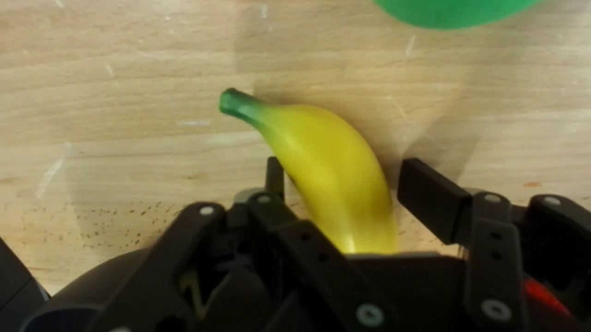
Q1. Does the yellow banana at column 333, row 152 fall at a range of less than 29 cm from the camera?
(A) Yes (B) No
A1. (A) Yes

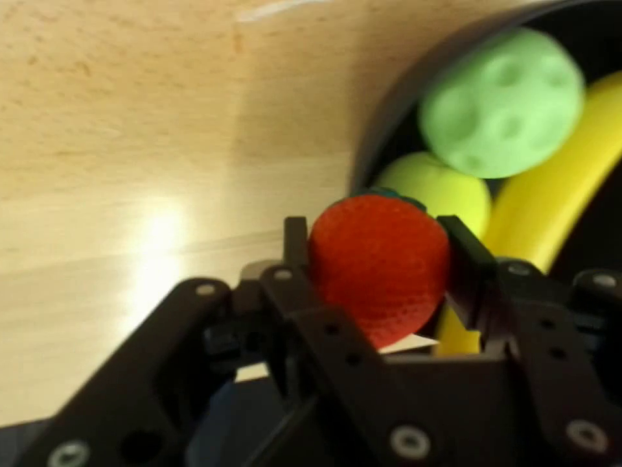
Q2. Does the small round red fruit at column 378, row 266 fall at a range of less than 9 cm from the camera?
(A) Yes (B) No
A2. (B) No

